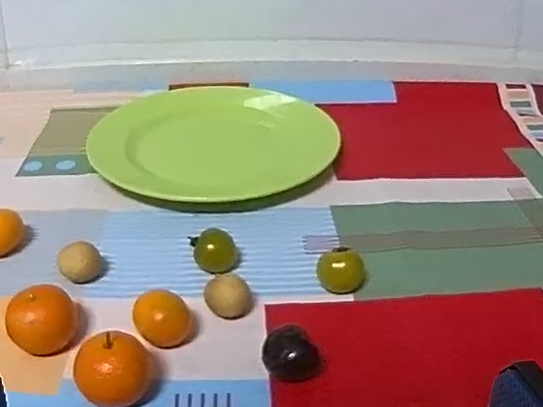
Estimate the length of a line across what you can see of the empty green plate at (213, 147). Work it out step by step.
Physical size: about 22.0 cm
Edge pixels: (85, 147), (342, 147)
Size in pixels = 342 - 85 = 257 px
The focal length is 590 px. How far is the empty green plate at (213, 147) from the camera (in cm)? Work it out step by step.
Distance from the camera = focal length * physical size / size in pixels = 590 * 22.0 / 257 = 50.5 cm
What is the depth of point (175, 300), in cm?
31.9
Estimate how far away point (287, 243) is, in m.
0.408
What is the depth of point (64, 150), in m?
0.529
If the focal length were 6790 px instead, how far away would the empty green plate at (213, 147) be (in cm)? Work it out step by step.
Distance from the camera = focal length * physical size / size in pixels = 6790 * 22.0 / 257 = 581.2 cm
